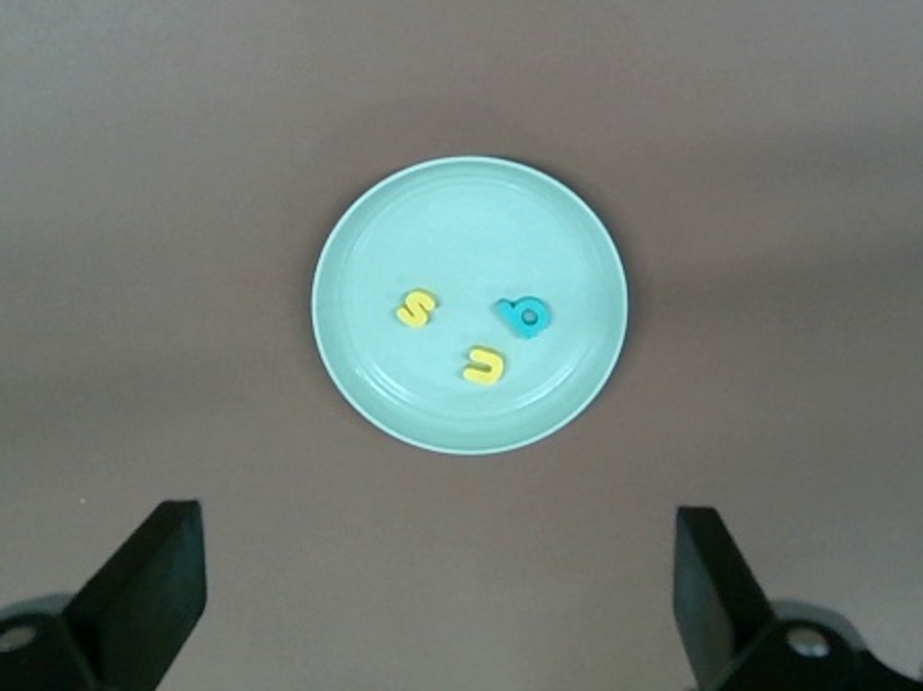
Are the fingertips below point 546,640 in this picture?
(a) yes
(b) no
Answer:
b
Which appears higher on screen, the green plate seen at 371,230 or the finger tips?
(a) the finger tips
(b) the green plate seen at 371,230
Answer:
b
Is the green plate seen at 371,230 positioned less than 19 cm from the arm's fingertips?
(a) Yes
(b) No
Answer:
b
